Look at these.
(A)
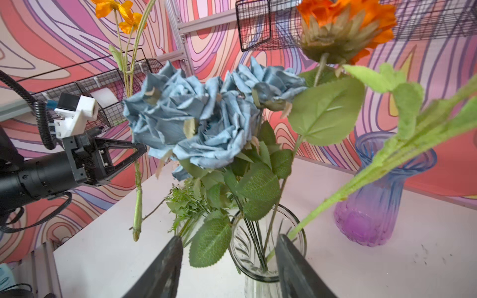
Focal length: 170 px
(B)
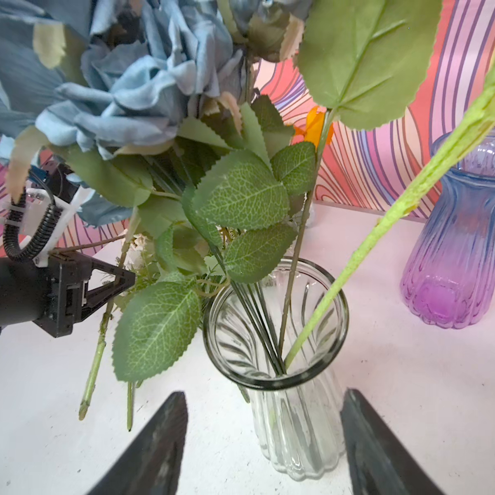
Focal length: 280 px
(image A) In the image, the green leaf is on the right.
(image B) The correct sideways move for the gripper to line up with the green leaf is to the right.
